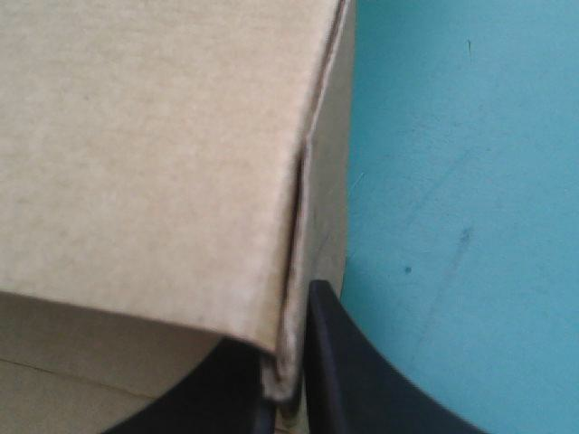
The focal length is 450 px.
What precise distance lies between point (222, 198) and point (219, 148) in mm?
11

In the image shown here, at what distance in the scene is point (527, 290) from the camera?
0.232 metres

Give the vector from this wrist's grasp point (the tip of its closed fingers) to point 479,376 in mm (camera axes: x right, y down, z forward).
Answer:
(92, 56, 98)

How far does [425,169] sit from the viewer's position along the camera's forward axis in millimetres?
272

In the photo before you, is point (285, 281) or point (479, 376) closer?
point (285, 281)

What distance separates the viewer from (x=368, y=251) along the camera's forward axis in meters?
0.258

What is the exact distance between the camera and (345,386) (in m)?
0.072

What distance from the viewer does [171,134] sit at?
0.091 metres

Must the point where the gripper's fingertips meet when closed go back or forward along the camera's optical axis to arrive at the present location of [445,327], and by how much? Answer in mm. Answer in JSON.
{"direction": "forward", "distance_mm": 110}

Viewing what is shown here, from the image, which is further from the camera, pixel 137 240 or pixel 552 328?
pixel 552 328

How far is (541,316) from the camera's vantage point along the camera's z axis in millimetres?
226

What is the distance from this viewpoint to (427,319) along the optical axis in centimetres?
23.6

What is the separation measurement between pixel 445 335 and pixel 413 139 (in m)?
0.119

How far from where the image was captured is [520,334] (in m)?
0.225

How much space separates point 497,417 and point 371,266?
9.2cm

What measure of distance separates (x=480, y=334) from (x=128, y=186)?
204mm

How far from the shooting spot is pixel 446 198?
0.858ft

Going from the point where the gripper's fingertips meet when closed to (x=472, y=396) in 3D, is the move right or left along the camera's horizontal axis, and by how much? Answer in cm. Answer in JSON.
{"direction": "right", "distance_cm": 8.8}

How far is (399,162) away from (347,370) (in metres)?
0.215

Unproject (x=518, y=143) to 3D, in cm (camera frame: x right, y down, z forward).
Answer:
(13.6, -3.1, 26.6)

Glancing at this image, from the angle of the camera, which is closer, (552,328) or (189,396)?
(189,396)

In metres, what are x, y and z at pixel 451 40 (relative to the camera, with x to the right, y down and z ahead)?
(0.112, -0.107, 0.308)

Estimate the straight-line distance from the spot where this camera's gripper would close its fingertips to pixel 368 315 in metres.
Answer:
0.133

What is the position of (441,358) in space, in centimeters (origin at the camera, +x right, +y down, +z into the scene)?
(7.7, 8.2, 22.7)

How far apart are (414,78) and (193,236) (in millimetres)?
259
